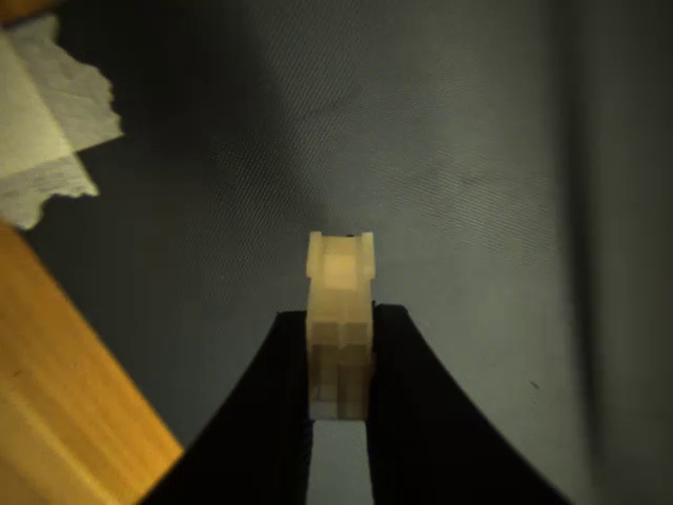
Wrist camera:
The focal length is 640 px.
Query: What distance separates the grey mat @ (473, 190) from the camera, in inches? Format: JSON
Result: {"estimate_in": 7.7}
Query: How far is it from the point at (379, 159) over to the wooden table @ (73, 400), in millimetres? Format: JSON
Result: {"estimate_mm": 138}
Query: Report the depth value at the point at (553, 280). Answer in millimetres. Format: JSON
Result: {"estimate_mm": 215}
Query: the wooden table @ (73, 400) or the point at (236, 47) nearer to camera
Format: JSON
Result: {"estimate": "point at (236, 47)"}
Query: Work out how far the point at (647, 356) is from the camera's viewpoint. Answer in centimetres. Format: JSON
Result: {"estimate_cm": 23.4}
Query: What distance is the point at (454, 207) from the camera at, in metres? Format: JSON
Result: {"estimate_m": 0.198}
